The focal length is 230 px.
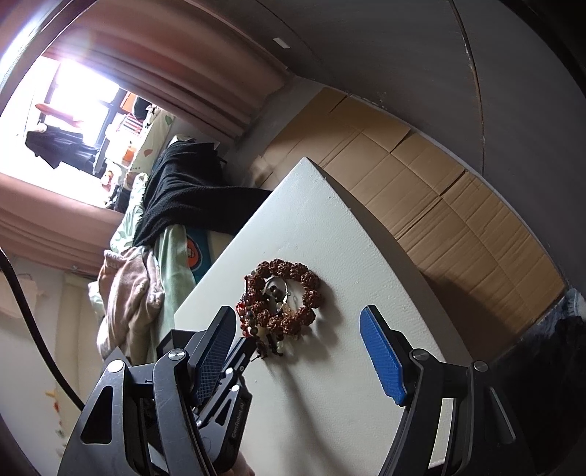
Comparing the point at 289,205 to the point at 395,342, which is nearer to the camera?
the point at 395,342

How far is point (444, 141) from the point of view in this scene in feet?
1.71

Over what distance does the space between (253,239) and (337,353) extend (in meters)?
0.19

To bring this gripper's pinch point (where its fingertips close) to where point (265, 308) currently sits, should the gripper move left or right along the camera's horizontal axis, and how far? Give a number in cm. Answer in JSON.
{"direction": "left", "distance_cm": 3.4}

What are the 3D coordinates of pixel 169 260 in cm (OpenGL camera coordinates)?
(-37.3, -2.6, -58.9)

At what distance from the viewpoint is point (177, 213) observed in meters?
0.69

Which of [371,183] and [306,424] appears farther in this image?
[371,183]

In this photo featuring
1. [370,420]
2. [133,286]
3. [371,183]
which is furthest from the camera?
[371,183]

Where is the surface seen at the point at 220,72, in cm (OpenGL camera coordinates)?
(-46.6, 110.8, -100.8)

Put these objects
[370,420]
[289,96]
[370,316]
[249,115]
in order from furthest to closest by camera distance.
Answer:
1. [249,115]
2. [289,96]
3. [370,420]
4. [370,316]

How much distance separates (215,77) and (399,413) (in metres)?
1.60

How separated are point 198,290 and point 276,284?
211 mm

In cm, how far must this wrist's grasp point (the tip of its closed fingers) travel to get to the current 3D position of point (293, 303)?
10.9

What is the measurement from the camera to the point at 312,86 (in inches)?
42.53

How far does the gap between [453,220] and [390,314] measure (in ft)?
1.65

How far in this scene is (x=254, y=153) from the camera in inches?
50.03

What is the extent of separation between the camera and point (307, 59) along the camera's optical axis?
2.586 feet

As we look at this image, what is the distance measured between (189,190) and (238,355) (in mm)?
738

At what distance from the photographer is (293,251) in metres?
0.25

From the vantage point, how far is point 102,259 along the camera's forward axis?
1625 millimetres

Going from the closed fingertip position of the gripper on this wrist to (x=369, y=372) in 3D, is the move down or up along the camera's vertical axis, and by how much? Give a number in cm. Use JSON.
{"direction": "down", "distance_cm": 6.4}

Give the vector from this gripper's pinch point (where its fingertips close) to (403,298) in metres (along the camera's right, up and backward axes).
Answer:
(0.082, 0.000, -0.030)

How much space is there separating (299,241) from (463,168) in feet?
1.94

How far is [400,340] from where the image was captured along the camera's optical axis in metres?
0.08

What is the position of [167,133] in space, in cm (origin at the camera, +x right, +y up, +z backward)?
(-91.3, 84.3, -125.0)

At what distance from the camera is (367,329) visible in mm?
105

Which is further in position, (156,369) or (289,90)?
(289,90)
